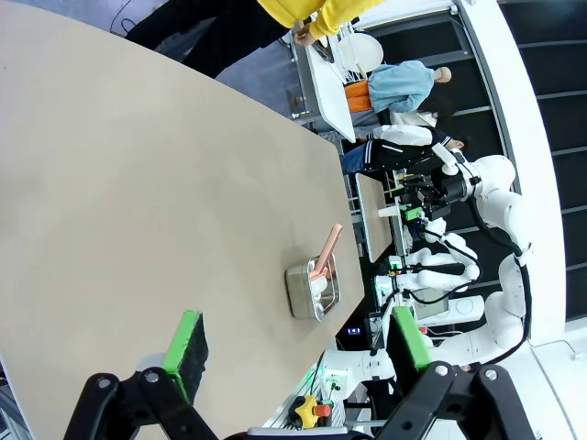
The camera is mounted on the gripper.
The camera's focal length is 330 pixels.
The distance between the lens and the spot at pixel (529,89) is 331.4 cm.
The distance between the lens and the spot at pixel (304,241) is 78.7 cm.
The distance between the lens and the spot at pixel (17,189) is 21.6 cm.
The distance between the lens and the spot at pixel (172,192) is 40.8 cm.
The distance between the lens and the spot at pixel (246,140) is 61.2 cm.
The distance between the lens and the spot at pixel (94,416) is 7.4 cm.
